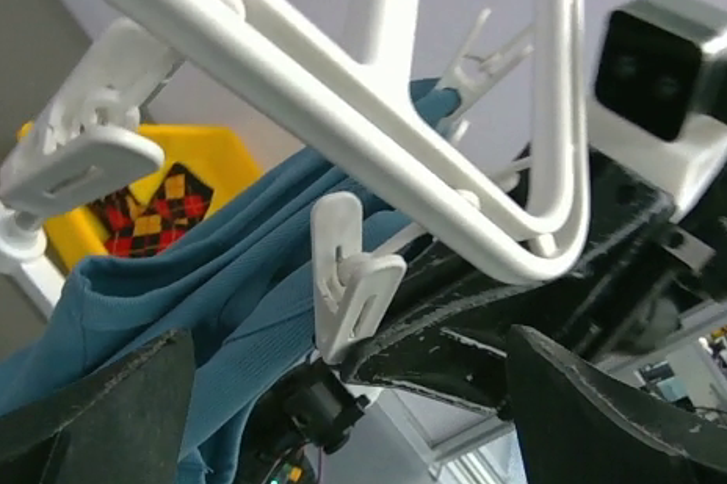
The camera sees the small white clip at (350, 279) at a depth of 6.6 inches.
